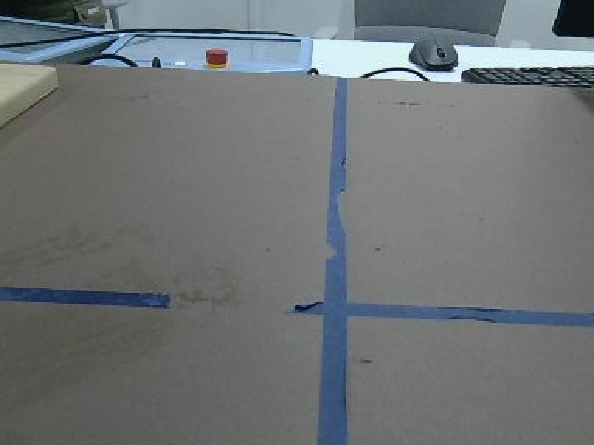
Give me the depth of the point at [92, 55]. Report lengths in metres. 1.102 metres
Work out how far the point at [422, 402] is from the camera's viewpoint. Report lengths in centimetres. 25.2 centimetres
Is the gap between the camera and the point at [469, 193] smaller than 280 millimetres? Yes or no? no
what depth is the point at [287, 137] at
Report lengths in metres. 0.512 metres
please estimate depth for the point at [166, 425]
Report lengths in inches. 9.4 inches
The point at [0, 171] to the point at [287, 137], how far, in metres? 0.188 metres
